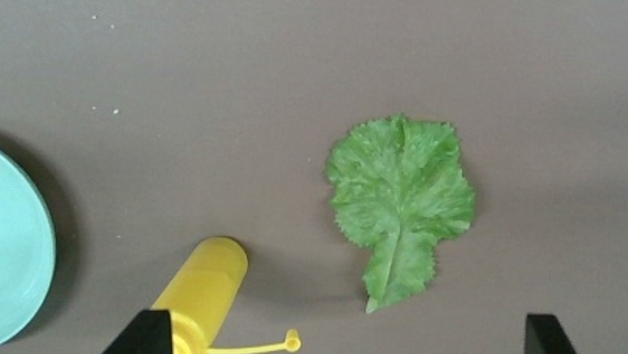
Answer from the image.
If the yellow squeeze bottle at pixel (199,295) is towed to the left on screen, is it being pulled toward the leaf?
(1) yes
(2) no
2

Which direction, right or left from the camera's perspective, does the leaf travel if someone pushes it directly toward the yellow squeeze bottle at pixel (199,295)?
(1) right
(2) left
2

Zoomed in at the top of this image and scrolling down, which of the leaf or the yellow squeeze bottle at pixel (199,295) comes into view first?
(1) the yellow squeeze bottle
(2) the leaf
2

